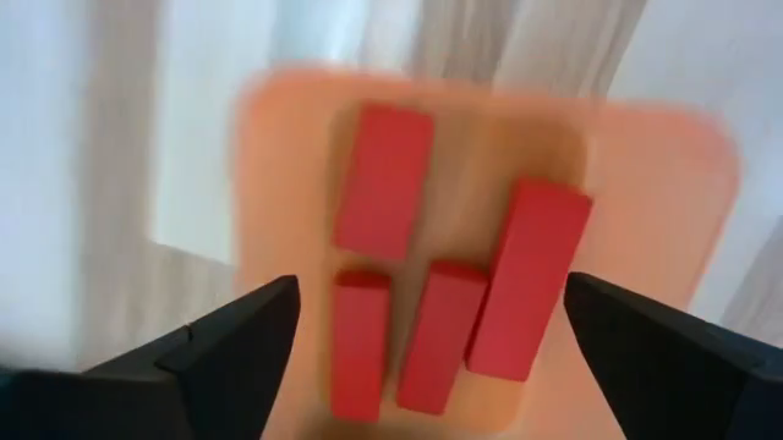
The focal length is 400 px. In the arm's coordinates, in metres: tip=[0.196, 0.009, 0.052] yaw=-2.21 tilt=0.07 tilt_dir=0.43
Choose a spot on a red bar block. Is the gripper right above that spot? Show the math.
Red bar block: pixel (455, 289)
Where the gripper would land: (428, 221)
Offset right in the picture ≈ 0.011 m
Offset up in the picture ≈ -0.024 m
Picture right, in the arm's axes = (cos(yaw), sin(yaw)) = (cos(-2.21), sin(-2.21)) = (-0.597, -0.803)
Picture up, in the arm's axes = (-sin(yaw), cos(yaw)) = (0.803, -0.597)
Move = offset right × picture right + offset up × picture up = 0.011 × (-0.597, -0.803) + (-0.024) × (0.803, -0.597) = (-0.026, 0.005) m
New position = tip + move = (0.196, 0.009) + (-0.026, 0.005) = (0.170, 0.014) m
Length of the move = √((-0.026)² + 0.005²) = 0.026 m
Lined up (within 0.02 m)? 0.026 ≥ 0.02, so no
